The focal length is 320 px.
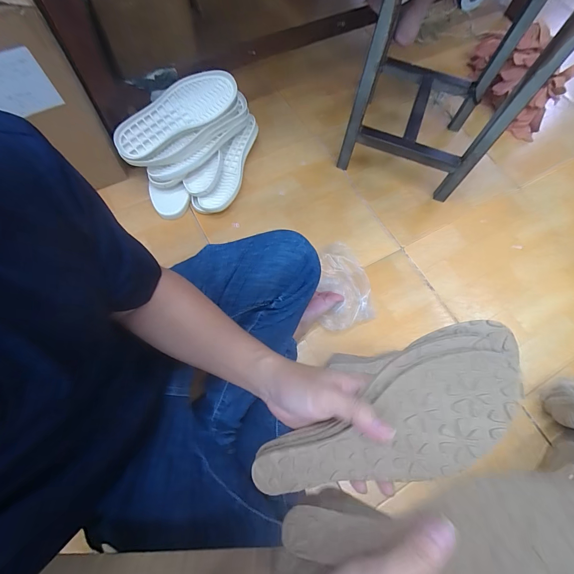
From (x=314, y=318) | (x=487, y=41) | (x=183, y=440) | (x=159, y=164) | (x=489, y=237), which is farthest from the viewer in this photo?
(x=487, y=41)

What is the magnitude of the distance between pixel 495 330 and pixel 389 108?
86.7 cm

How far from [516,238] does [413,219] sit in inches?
10.52

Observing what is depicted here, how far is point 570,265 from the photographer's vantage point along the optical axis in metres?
0.78

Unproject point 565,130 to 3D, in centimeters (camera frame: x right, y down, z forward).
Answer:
(84.0, -47.3, 95.3)

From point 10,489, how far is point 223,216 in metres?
0.64

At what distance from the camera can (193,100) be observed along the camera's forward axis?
70.9 centimetres

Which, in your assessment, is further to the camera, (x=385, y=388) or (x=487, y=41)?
(x=487, y=41)

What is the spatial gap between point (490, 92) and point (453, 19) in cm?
49.8

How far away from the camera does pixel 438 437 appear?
241mm

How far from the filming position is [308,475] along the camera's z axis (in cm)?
26.3

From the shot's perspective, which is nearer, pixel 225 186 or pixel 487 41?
pixel 225 186

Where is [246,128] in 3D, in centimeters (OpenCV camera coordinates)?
(-10.3, -40.2, 80.3)

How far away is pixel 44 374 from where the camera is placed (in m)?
0.20

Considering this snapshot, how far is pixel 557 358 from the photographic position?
2.254ft

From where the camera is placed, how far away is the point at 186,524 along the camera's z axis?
1.312ft

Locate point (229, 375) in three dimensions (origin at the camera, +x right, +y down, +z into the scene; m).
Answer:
(-0.059, 0.090, 0.325)

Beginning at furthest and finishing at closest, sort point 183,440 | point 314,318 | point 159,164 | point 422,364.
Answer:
1. point 159,164
2. point 314,318
3. point 183,440
4. point 422,364

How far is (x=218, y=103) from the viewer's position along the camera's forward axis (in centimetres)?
72.5

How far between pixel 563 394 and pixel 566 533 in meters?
0.59

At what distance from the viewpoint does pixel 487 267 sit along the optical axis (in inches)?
30.42

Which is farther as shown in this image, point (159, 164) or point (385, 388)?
point (159, 164)

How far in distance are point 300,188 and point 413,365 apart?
650mm
